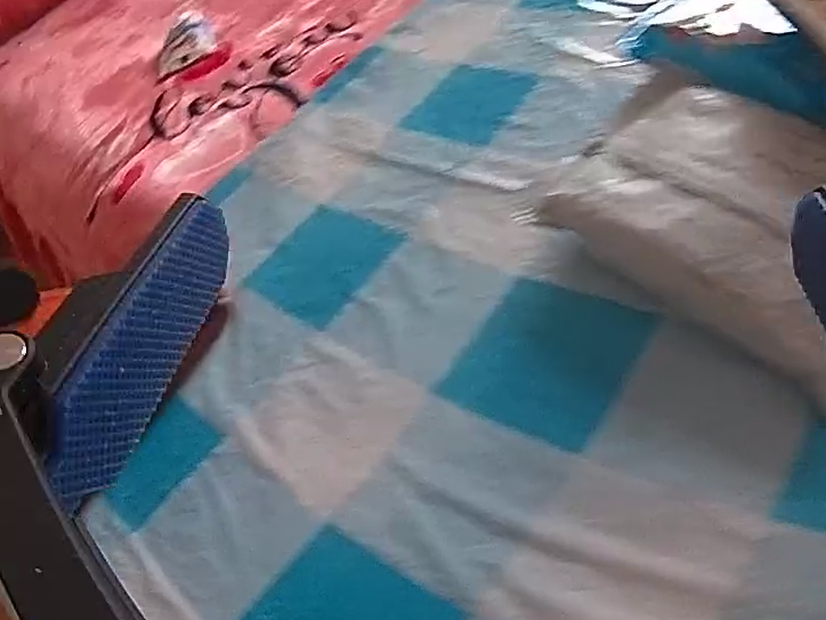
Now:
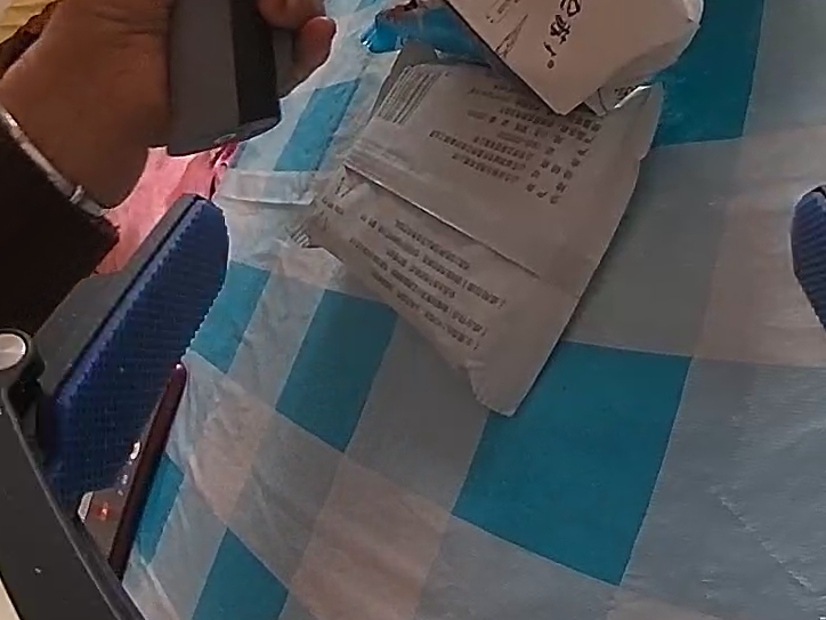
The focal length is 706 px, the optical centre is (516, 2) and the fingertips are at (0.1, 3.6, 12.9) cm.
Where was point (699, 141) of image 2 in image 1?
out of view
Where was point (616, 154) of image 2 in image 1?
out of view
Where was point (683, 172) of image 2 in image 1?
out of view
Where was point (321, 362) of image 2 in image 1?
[526, 356]
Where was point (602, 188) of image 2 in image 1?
out of view
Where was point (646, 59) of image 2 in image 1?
out of view
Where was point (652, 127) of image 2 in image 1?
out of view
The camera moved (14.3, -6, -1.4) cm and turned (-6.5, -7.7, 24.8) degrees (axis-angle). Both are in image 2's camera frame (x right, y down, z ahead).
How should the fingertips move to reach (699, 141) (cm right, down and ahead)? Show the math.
Same point in image 1: out of view, so can't triangulate
Estimated depth: about 17.6 cm
Right of the camera: about 4.8 cm
Down from the camera: about 3.6 cm
Offset = (right, down, depth) - fingertips = (4.8, 3.6, 17.6) - (0.1, 3.6, 12.9) = (4.7, 0.0, 4.7) cm
Between the fingers? no
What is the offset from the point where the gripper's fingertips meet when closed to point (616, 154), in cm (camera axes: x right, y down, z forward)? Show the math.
Same point in image 1: out of view, so can't triangulate
Estimated depth: about 17.8 cm
Right of the camera = (x - centre x) * depth / focal length = (616 - 516) * 17.8 / 706 = 2.5 cm
Down from the camera = (y - centre y) * depth / focal length = (154 - 2) * 17.8 / 706 = 3.8 cm
Offset = (right, down, depth) - fingertips = (2.5, 3.8, 17.8) - (0.1, 3.6, 12.9) = (2.4, 0.2, 4.9) cm
Between the fingers? no
